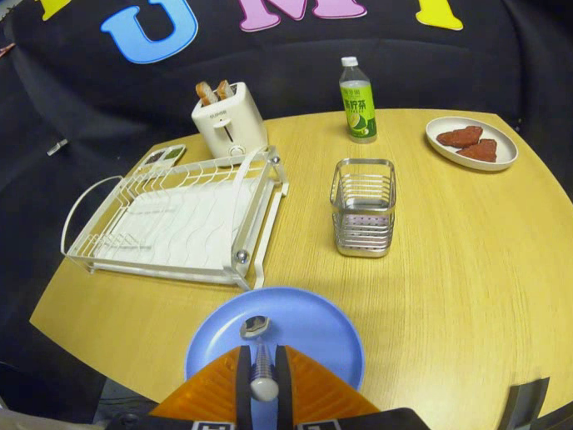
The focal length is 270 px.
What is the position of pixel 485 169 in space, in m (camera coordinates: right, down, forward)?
(0.337, -0.098, 0.365)

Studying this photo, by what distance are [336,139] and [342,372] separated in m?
0.510

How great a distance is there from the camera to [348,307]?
281mm

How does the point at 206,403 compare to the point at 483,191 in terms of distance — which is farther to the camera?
the point at 483,191

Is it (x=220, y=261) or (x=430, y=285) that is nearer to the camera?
(x=430, y=285)

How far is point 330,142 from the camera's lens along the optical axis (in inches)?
22.20

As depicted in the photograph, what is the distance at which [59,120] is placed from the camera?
27.91 inches

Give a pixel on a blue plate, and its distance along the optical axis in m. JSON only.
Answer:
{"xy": [301, 327], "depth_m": 0.258}

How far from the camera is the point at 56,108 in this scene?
0.679 m

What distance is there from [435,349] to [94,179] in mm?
1214

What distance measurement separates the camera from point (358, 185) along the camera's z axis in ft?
1.238

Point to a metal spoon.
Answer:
(259, 348)

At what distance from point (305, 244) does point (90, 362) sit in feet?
1.334

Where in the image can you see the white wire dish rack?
(180, 219)

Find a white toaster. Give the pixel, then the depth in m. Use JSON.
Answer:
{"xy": [230, 122], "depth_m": 0.496}

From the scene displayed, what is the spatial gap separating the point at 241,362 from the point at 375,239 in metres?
0.232

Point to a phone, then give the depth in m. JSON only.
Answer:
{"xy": [165, 157], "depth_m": 0.716}

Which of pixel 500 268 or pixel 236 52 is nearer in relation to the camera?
pixel 500 268

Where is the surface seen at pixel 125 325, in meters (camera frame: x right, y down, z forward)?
(-0.244, 0.187, 0.329)

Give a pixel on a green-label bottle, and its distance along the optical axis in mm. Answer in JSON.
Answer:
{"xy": [358, 101], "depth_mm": 460}

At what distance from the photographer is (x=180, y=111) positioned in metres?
0.794

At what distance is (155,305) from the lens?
34.6 centimetres

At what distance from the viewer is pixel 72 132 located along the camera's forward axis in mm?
772
